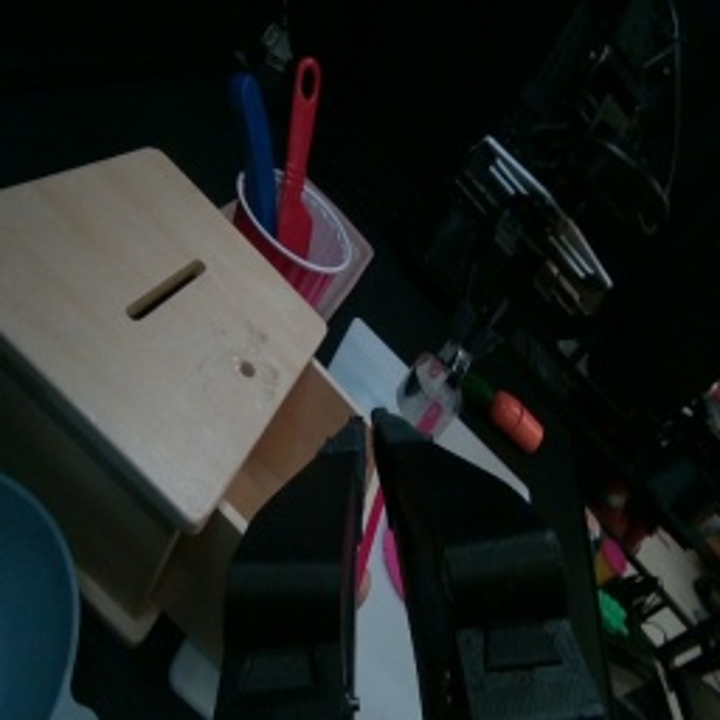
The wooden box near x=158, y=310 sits 8.4 inches from the camera.
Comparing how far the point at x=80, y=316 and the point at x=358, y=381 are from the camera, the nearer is the point at x=80, y=316.
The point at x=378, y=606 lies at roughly 12.2 inches from the camera.
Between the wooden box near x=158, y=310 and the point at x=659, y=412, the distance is 33.3 inches.
